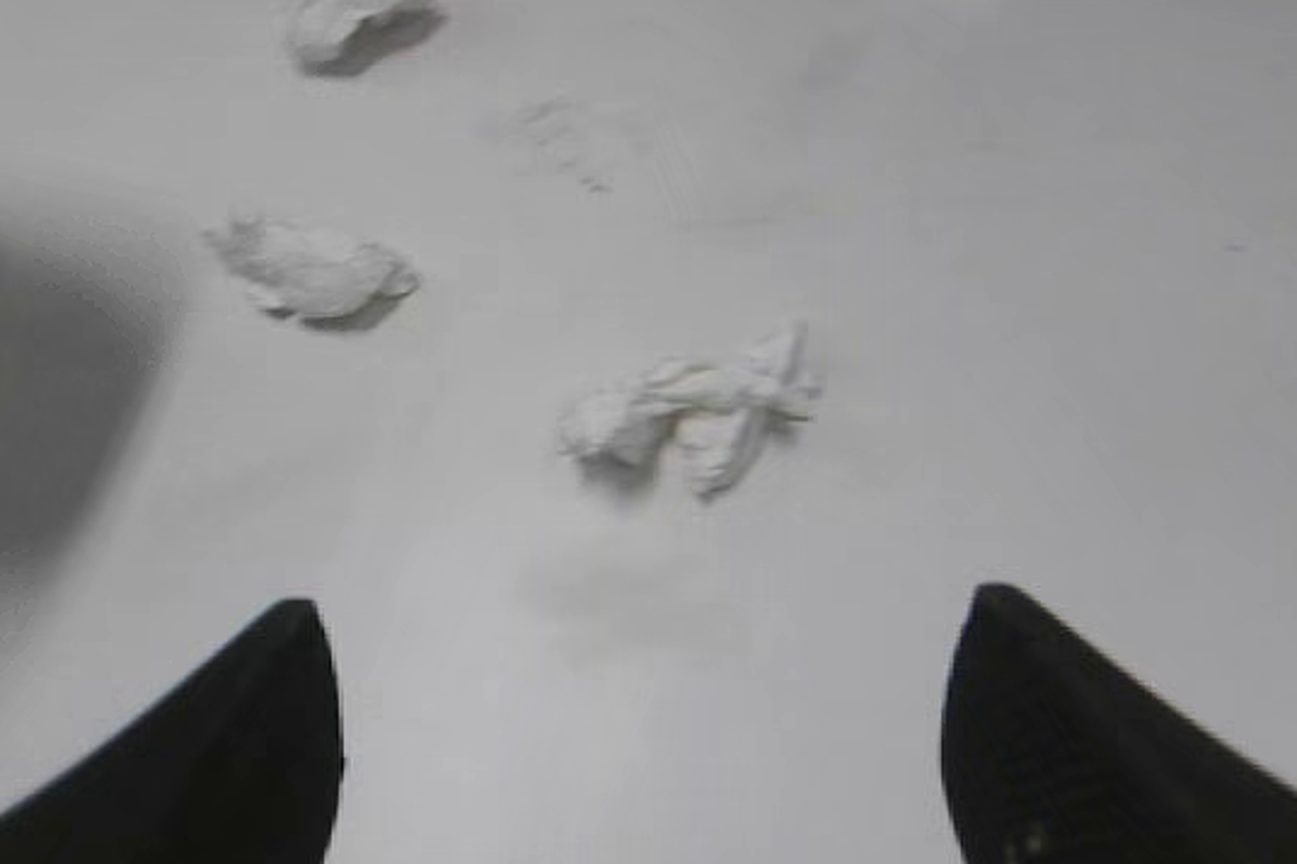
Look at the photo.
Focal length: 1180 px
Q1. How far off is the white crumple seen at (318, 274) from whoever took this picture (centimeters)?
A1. ~39.8 centimeters

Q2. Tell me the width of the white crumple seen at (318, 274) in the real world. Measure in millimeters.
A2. ~30 millimeters

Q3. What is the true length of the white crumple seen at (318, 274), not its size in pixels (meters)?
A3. ~0.069 meters

